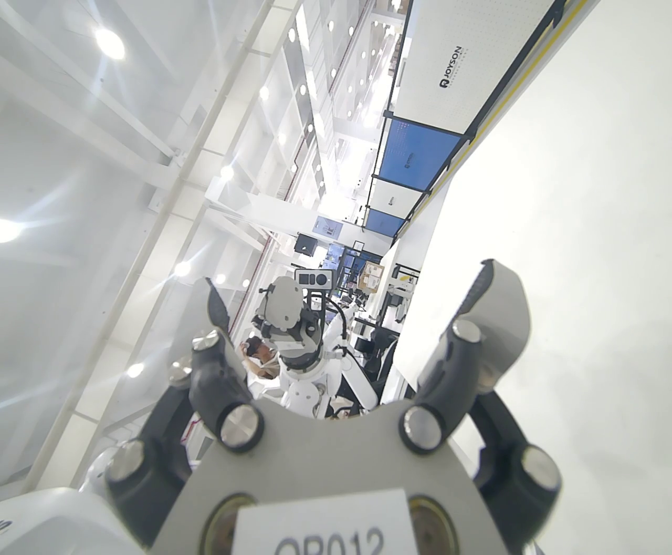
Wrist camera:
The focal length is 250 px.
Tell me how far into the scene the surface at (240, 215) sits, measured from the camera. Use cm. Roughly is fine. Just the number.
645
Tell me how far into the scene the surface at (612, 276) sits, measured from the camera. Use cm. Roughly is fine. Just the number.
18
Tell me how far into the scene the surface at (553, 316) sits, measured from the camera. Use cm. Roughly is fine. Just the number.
21
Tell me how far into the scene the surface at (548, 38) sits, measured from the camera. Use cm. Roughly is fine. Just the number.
181
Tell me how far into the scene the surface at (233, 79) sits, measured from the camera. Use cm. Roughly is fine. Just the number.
623
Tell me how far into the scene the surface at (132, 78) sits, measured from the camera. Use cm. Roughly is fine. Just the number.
463
